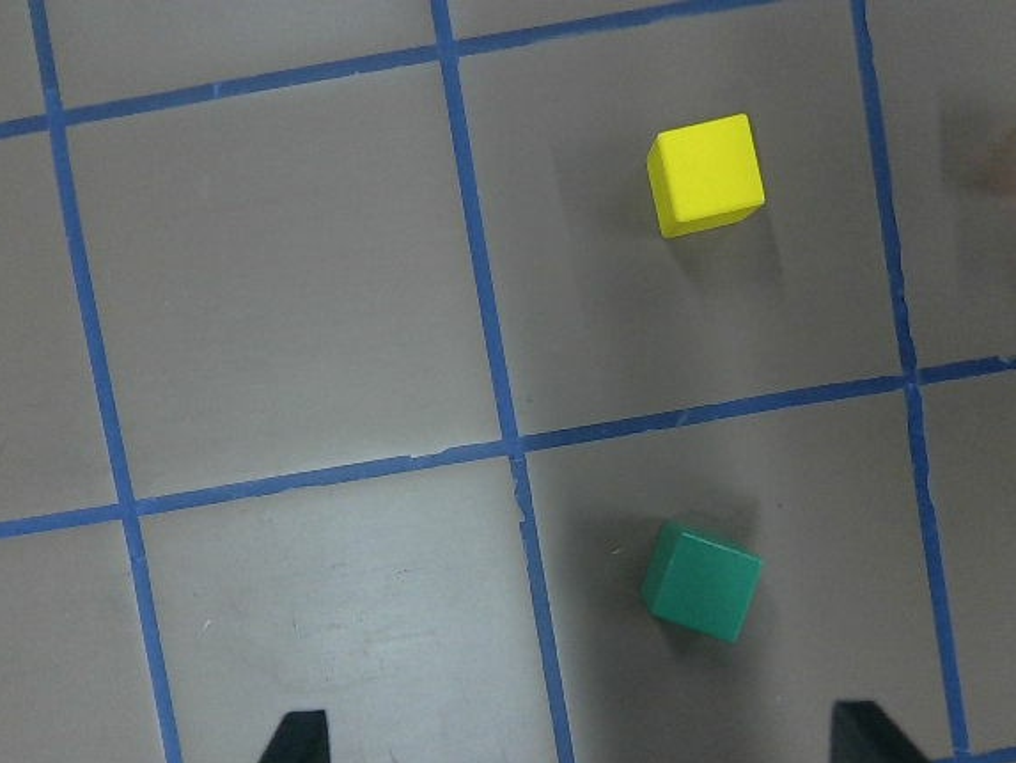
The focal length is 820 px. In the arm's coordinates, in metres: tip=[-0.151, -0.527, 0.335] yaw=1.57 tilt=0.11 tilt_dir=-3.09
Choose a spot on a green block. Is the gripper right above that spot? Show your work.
Green block: pixel (706, 581)
Spot straight below the gripper: (539, 524)
Offset right in the picture ≈ 0.089 m
Offset up in the picture ≈ -0.027 m
Picture right, in the arm's axes = (cos(yaw), sin(yaw)) = (cos(1.57), sin(1.57)) = (0.001, 1.000)
Picture up, in the arm's axes = (-sin(yaw), cos(yaw)) = (-1.000, 0.001)
Move = offset right × picture right + offset up × picture up = 0.089 × (0.001, 1.000) + (-0.027) × (-1.000, 0.001) = (0.027, 0.089) m
New position = tip + move = (-0.151, -0.527) + (0.027, 0.089) = (-0.124, -0.438) m
Length of the move = √(0.027² + 0.089²) = 0.093 m
Lined up (within 0.02 m)? 0.093 ≥ 0.02, so no
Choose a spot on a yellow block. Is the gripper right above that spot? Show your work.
Yellow block: pixel (706, 173)
Spot straight below the gripper: (539, 524)
Offset right in the picture ≈ 0.092 m
Offset up in the picture ≈ 0.193 m
Picture right, in the arm's axes = (cos(yaw), sin(yaw)) = (cos(1.57), sin(1.57)) = (0.001, 1.000)
Picture up, in the arm's axes = (-sin(yaw), cos(yaw)) = (-1.000, 0.001)
Move = offset right × picture right + offset up × picture up = 0.092 × (0.001, 1.000) + 0.193 × (-1.000, 0.001) = (-0.193, 0.092) m
New position = tip + move = (-0.151, -0.527) + (-0.193, 0.092) = (-0.344, -0.435) m
Length of the move = √((-0.193)² + 0.092²) = 0.214 m
Lined up (within 0.02 m)? 0.214 ≥ 0.02, so no
